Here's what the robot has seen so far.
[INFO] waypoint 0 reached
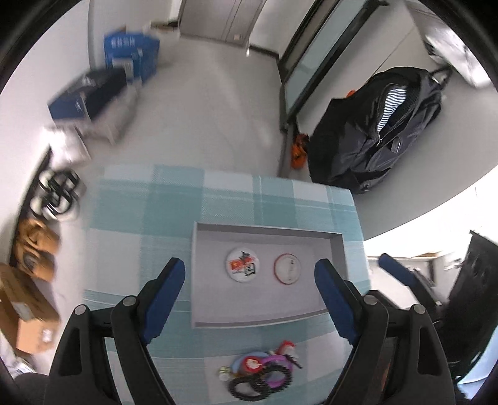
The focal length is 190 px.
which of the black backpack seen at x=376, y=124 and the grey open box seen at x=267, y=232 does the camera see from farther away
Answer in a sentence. Of the black backpack seen at x=376, y=124 and the grey open box seen at x=267, y=232, the one farther from the camera is the black backpack.
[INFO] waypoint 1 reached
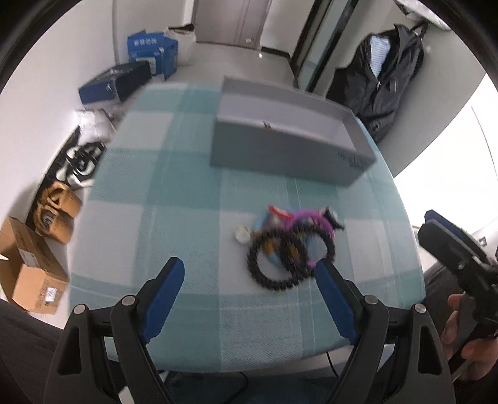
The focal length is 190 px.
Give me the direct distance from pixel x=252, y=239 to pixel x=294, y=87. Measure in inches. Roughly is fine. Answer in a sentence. The vector from pixel x=252, y=239 to pixel x=294, y=87 has a length of 60 inches.
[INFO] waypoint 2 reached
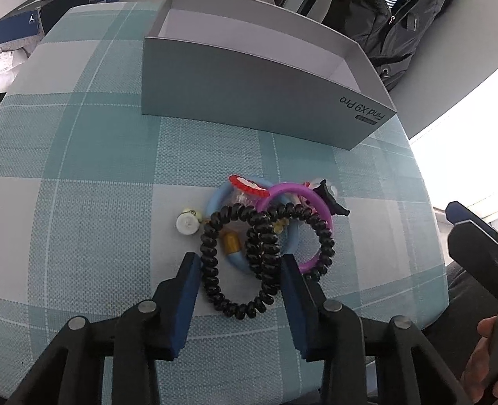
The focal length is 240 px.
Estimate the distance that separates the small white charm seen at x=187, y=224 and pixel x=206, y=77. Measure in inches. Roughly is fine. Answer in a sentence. distance from the small white charm seen at x=187, y=224 to pixel x=206, y=77 is roughly 3 inches
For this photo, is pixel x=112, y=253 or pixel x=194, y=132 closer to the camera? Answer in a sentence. Of pixel x=194, y=132 and pixel x=112, y=253, the one nearer the lens is pixel x=112, y=253.
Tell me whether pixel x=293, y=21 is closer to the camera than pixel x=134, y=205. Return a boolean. False
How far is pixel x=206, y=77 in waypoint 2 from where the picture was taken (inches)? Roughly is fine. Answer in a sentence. Measured from the camera, pixel x=206, y=77 in waypoint 2 is 5 inches away.
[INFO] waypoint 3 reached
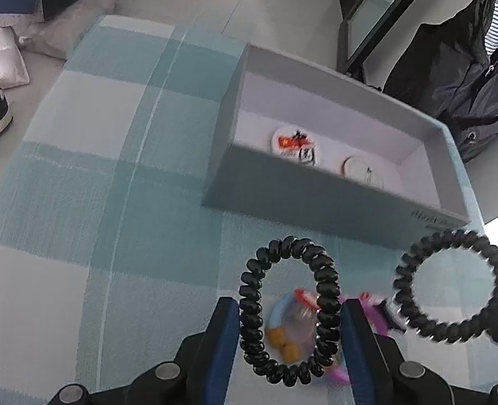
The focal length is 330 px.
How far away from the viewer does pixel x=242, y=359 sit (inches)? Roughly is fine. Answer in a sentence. The depth at pixel x=242, y=359 is 7 inches.
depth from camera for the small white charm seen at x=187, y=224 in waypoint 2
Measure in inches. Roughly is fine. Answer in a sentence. Relative to the camera, the small white charm seen at x=187, y=224 in waypoint 2 sits at a depth of 5 inches.
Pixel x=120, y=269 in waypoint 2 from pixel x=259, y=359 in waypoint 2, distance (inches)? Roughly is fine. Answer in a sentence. The distance from pixel x=120, y=269 in waypoint 2 to pixel x=259, y=359 in waypoint 2 is 4 inches.
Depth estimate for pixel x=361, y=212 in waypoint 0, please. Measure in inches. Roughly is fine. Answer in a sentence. The distance between the lens and pixel x=361, y=212 in waypoint 0 is 21 inches.
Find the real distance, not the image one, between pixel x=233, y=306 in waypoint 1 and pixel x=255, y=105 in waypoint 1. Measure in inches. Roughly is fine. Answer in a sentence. The straight-line distance between pixel x=233, y=306 in waypoint 1 and pixel x=255, y=105 in waypoint 1 is 9 inches.
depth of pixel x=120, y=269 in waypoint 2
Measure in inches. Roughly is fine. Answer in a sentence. Along the camera's viewing axis, pixel x=120, y=269 in waypoint 2 is 4 inches out.
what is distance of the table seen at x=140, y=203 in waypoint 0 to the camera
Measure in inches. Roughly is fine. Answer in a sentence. The camera's distance to the table seen at x=140, y=203 in waypoint 0 comes out to 8 inches.
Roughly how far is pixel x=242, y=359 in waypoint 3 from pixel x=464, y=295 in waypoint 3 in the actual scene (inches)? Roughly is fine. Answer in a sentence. The Euclidean distance from pixel x=242, y=359 in waypoint 3 to pixel x=464, y=295 in waypoint 3 measures 9 inches.
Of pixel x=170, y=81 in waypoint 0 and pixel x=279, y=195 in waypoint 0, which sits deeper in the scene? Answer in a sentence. Between pixel x=279, y=195 in waypoint 0 and pixel x=170, y=81 in waypoint 0, the one that lies farther from the camera is pixel x=170, y=81 in waypoint 0.
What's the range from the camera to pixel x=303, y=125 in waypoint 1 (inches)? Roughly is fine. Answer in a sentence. By my estimate, pixel x=303, y=125 in waypoint 1 is 10 inches from the camera.
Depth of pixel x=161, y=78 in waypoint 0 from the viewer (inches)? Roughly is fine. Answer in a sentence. Pixel x=161, y=78 in waypoint 0 sits 37 inches from the camera.
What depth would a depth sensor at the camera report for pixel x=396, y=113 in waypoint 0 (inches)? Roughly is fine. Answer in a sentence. Pixel x=396, y=113 in waypoint 0 is at a depth of 12 inches.
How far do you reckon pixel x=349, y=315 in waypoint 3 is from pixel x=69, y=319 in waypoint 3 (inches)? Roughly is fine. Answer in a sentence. The vector from pixel x=349, y=315 in waypoint 3 to pixel x=69, y=319 in waypoint 3 has a length of 5 inches.
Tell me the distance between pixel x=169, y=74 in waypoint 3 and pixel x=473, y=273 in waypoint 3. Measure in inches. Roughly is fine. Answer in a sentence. The actual distance between pixel x=169, y=74 in waypoint 3 and pixel x=473, y=273 in waypoint 3 is close to 13 inches.
